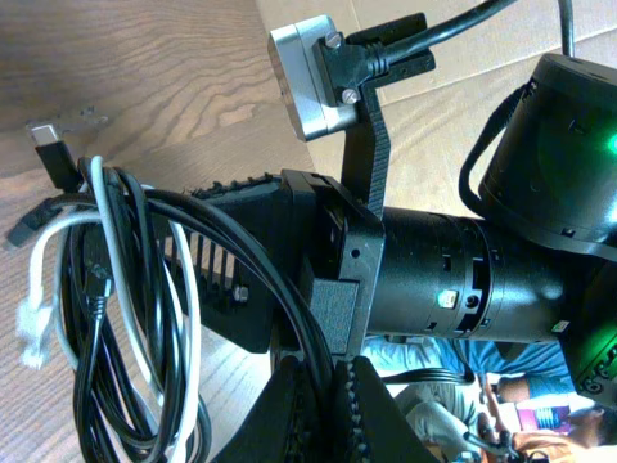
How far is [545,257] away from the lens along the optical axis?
0.164 meters

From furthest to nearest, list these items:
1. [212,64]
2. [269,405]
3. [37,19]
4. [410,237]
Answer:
[212,64]
[37,19]
[410,237]
[269,405]

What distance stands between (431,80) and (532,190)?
63.3cm

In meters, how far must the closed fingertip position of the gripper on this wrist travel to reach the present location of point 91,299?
0.078

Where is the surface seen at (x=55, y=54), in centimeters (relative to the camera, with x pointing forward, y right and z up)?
(35.9, -21.3, 14.9)

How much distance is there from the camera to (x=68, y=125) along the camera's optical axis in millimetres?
357

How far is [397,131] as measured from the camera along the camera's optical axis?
76.9 cm

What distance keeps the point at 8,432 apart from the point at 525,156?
332 mm

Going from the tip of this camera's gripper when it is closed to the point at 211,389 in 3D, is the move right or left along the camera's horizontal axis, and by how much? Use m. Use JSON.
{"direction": "left", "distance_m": 0.106}

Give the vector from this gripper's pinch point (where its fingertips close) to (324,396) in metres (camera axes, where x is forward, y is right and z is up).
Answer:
(-0.012, 0.000, 0.001)

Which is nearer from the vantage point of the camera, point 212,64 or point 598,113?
point 598,113

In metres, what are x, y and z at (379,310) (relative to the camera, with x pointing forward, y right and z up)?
(0.156, 0.027, -0.030)

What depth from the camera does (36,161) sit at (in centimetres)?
32.5

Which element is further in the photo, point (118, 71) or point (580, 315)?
point (118, 71)

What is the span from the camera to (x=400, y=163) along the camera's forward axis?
2.598 ft

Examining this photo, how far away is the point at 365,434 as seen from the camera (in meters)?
0.063

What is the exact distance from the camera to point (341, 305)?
0.134m

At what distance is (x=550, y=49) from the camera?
0.639 m

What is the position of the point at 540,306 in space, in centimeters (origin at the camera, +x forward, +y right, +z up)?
(16.4, 9.4, -3.0)

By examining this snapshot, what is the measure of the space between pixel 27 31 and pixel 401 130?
1.911 ft

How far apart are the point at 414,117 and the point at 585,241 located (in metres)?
0.646

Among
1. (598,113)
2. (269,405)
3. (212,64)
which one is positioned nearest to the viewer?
(269,405)

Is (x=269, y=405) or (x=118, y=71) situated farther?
(x=118, y=71)

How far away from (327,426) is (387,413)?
19mm

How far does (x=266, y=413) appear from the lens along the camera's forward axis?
0.224 ft

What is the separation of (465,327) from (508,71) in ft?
2.121

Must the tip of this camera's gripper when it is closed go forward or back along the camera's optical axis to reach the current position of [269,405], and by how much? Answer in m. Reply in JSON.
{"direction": "back", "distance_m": 0.024}
